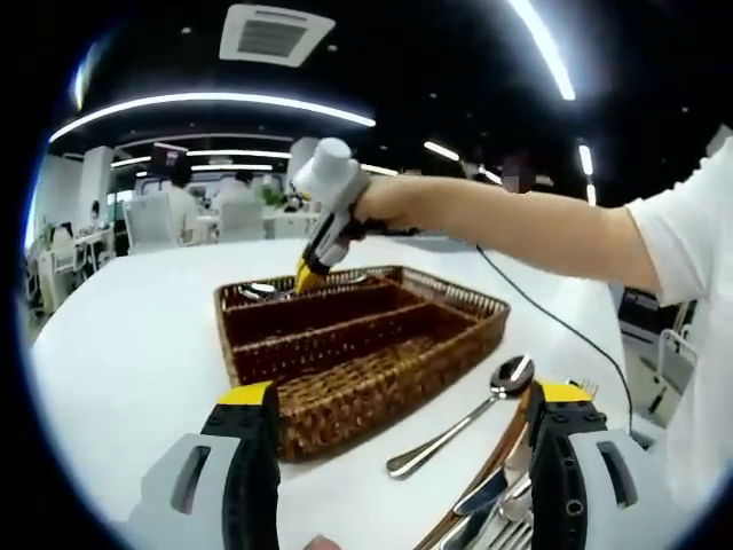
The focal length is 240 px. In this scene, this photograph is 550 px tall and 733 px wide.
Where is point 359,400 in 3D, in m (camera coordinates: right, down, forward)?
(-0.022, 0.084, 0.158)

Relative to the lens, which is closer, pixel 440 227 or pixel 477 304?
pixel 440 227

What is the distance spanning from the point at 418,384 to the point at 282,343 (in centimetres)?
13.1

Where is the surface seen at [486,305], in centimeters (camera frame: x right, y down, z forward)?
(14.8, 3.5, 35.6)

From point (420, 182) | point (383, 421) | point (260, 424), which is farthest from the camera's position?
point (420, 182)

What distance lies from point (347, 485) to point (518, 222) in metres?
0.268

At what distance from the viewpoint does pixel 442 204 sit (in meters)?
0.246

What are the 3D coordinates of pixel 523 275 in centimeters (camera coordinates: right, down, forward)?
(53.9, -2.9, 88.0)

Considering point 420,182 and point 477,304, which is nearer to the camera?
point 420,182

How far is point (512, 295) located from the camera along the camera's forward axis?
597 mm

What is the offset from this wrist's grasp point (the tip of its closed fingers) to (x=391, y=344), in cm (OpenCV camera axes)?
(0.3, 2.6, 17.2)

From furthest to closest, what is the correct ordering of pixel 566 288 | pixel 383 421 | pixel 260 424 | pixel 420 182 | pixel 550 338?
pixel 566 288 → pixel 550 338 → pixel 420 182 → pixel 383 421 → pixel 260 424

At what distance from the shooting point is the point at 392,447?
0.155m

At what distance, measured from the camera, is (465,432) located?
17.0 centimetres

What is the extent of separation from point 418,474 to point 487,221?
0.770 ft

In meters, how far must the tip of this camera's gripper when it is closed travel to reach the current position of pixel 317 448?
0.087

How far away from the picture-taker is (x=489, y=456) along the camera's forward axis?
0.141 m

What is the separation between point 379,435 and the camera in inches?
6.53

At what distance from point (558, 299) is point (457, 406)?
0.568 metres

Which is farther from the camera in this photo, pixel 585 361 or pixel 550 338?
pixel 550 338

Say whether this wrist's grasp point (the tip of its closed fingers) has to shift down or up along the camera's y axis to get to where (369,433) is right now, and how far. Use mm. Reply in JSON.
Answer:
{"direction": "down", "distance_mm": 70}

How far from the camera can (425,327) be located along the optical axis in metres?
0.334

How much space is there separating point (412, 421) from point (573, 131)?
3644 mm

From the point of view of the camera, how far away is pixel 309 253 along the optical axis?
1.037ft

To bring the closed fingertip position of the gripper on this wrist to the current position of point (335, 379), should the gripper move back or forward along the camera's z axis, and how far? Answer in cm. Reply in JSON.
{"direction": "forward", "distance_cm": 10.1}

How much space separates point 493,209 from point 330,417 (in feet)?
0.771

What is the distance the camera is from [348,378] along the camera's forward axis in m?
0.228
